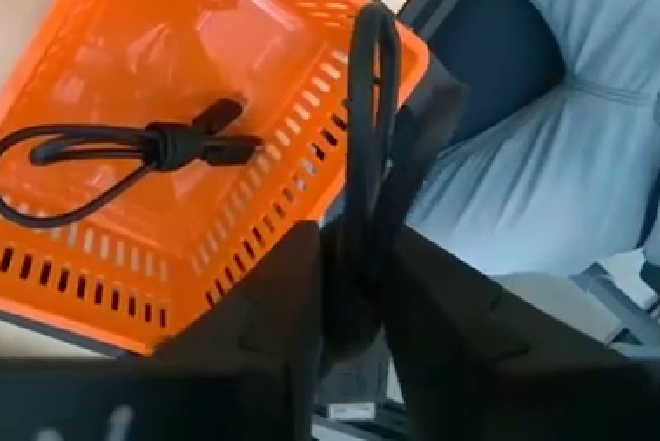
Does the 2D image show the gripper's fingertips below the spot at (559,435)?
No.
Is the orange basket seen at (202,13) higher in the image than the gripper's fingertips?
Yes.
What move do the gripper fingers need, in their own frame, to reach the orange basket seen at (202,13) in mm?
51 mm to the left, 31 mm up, 136 mm forward.
